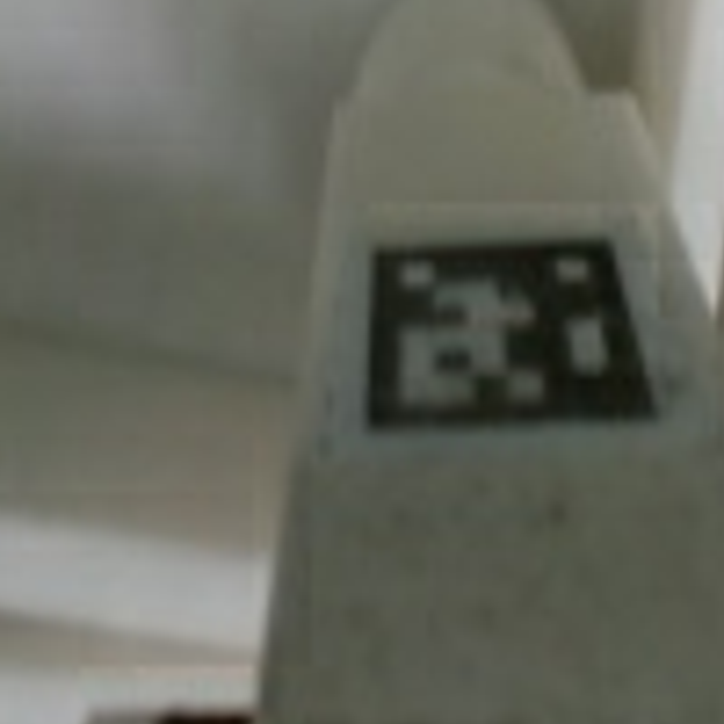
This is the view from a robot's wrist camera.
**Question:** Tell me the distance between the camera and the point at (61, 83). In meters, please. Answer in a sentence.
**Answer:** I'd say 0.143 metres.

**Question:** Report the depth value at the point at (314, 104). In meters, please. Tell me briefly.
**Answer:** Close to 0.143 metres.

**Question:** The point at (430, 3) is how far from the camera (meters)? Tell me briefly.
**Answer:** Depth: 0.133 metres.

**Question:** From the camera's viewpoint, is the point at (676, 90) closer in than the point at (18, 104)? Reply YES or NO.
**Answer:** YES

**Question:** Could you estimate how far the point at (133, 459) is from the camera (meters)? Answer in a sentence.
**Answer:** The depth is 0.139 metres.

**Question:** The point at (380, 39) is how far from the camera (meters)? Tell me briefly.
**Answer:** 0.137 metres or so.

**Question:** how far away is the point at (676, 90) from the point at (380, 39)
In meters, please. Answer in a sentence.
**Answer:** It comes to 0.036 metres.

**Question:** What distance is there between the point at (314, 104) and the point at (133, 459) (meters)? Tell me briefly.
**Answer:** About 0.033 metres apart.

